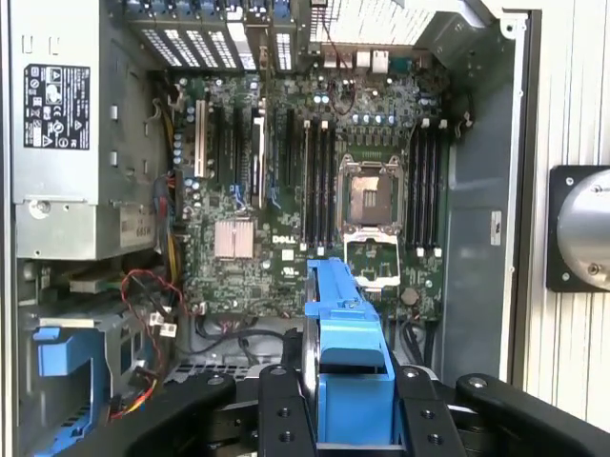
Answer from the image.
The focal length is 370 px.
- Can you see whether the motherboard at (315, 199) or the point at (482, 423) is farther from the camera?
[A] the motherboard at (315, 199) [B] the point at (482, 423)
- A
- If I'm looking through this camera, how far away is the point at (539, 298)?
[A] 19 inches [B] 9 inches
- A
- What distance separates the point at (585, 264) from the camera?
[A] 5 inches [B] 3 inches [C] 17 inches [D] 9 inches
- C
- Estimate, in the real 3D scene, the distance from the motherboard at (315, 199) to the point at (33, 251).
[A] 11 inches [B] 24 inches
- A
